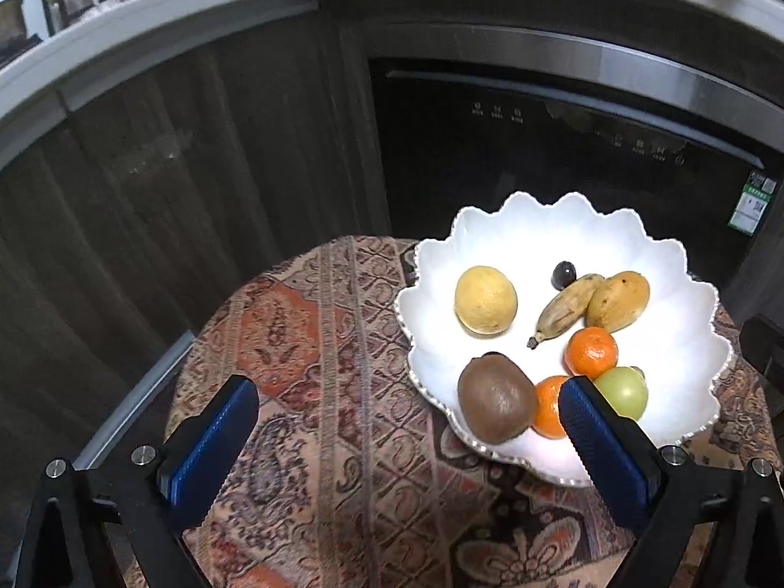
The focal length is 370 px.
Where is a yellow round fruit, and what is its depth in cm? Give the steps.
Position in the image: (487, 300)
Edges: (485, 266), (485, 334)
Size in the image = 334 − 266 = 68 px
Actual size ≈ 5.7 cm
Distance from the camera = focal length × actual size / size in the image = 370 × 5.7 / 68 = 31.0 cm
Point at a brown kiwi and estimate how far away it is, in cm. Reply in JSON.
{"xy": [496, 395], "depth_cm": 22.3}
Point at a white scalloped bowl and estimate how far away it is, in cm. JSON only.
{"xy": [675, 343], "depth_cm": 26.7}
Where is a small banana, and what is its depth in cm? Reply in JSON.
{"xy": [569, 306], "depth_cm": 30.5}
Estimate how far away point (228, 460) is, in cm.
8.3
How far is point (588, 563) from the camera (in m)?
0.18
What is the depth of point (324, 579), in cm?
18.6
